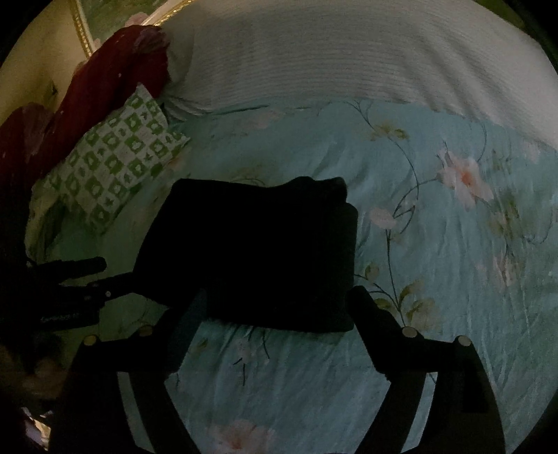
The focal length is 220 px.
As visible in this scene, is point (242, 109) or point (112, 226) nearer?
point (112, 226)

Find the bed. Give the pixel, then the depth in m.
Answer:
(436, 244), 0.180 m

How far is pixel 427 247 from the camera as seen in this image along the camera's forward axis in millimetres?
183

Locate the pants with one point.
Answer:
(254,251)

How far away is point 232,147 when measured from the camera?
35.9 centimetres

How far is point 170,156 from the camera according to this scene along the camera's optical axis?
431 mm

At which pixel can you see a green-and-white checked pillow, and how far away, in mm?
[114,164], 347 mm

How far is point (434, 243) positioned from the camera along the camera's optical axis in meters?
0.182

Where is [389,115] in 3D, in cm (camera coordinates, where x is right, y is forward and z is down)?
(18.3, 28.0, -19.1)

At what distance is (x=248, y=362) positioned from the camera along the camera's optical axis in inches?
6.70

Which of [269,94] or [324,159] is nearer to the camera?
[324,159]

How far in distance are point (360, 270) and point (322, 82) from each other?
1.113ft

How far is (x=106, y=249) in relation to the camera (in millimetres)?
283

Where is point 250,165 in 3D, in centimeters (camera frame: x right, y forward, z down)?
(-4.3, 32.8, -10.5)

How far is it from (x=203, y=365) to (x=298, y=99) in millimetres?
455

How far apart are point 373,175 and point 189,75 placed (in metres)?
0.470

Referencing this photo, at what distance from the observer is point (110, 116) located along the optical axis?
1.057ft

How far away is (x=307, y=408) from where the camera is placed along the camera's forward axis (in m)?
0.134

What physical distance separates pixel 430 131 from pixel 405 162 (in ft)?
0.323

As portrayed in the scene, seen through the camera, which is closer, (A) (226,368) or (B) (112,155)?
(A) (226,368)
